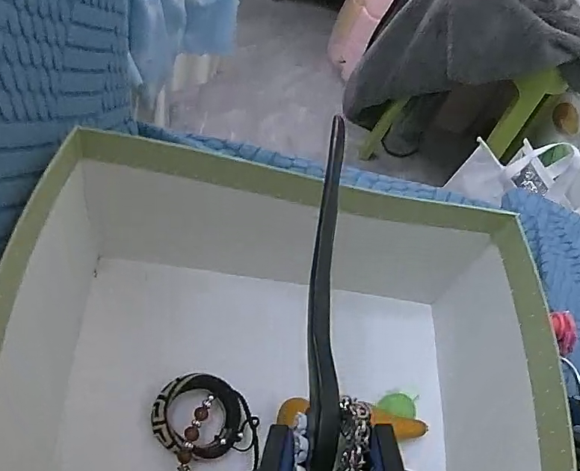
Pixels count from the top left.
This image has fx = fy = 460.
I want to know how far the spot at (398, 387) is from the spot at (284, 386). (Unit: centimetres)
Approximately 7.3 centimetres
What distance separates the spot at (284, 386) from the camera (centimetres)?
Approximately 25.7 centimetres
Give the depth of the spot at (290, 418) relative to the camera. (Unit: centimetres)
Approximately 23.0 centimetres
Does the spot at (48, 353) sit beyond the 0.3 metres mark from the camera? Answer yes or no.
No
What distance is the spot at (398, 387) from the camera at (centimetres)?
Approximately 27.1 centimetres
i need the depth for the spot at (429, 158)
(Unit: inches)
Approximately 42.5 inches
